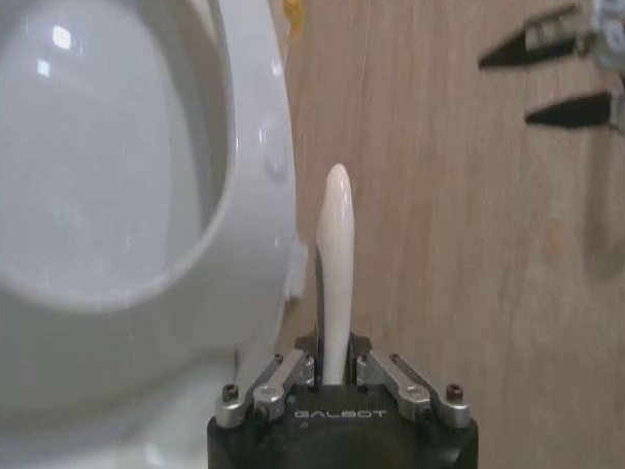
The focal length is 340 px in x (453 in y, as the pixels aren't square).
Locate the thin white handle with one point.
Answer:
(335,268)

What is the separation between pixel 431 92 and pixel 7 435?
2.206 ft

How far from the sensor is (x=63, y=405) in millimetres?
242

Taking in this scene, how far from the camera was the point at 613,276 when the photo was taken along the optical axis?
0.428 metres

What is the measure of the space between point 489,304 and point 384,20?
1.663 ft

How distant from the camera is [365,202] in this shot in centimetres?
70.3

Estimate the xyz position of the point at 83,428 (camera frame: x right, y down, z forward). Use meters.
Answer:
(-0.176, 0.112, 0.258)

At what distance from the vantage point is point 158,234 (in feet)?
1.098

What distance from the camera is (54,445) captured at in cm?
24.7

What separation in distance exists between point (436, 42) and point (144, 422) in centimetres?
66.6

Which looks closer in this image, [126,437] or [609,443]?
[126,437]

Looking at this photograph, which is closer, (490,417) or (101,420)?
(101,420)

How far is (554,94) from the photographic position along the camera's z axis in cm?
51.1

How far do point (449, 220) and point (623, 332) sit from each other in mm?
255

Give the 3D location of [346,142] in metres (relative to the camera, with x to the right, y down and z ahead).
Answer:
(0.076, -0.155, 0.759)

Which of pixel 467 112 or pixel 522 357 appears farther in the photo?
pixel 467 112

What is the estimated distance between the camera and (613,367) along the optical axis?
1.360 feet

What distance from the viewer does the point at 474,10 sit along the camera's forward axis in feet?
2.006
